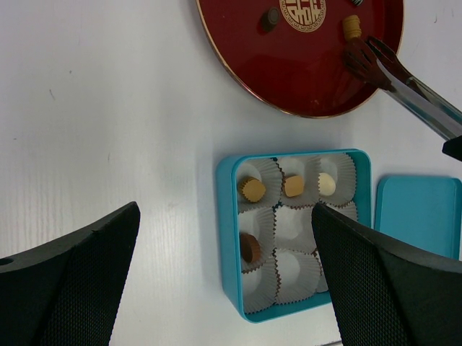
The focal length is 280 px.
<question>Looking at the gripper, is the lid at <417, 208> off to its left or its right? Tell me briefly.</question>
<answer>Relative to the end effector, the lid at <417, 208> falls on the right.</answer>
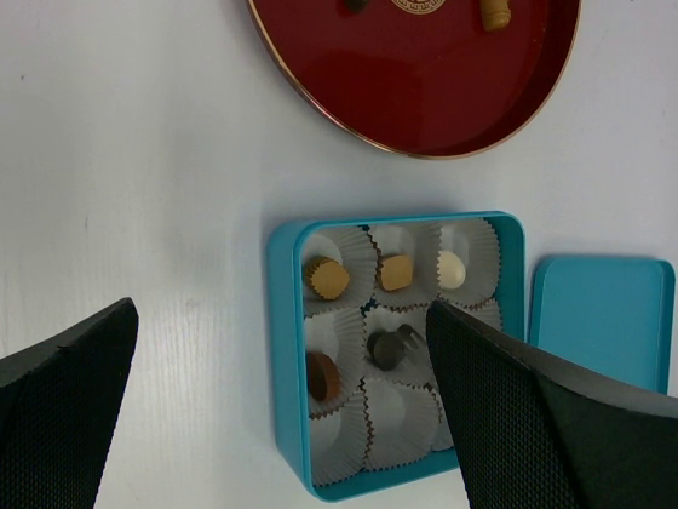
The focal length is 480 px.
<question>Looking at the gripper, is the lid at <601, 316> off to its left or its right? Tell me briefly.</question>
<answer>Relative to the end effector, the lid at <601, 316> falls on the right.</answer>
